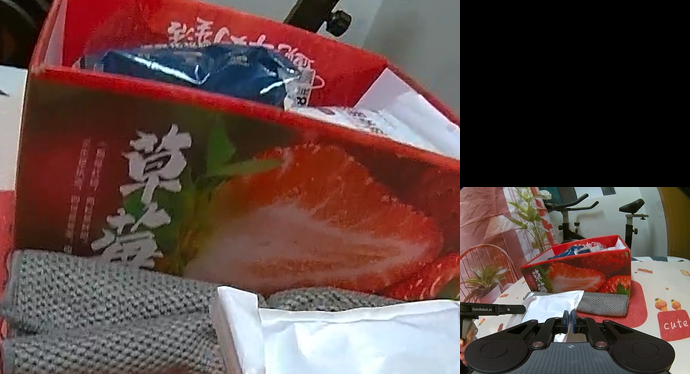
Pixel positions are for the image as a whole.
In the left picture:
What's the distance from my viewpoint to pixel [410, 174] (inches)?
About 10.4 inches.
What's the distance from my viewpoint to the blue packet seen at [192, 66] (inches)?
About 12.6 inches.
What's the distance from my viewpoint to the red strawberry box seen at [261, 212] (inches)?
About 10.1 inches.
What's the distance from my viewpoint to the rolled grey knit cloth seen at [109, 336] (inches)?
About 8.6 inches.
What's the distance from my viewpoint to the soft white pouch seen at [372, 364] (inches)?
About 7.2 inches.
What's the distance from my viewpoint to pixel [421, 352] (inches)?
About 7.6 inches.
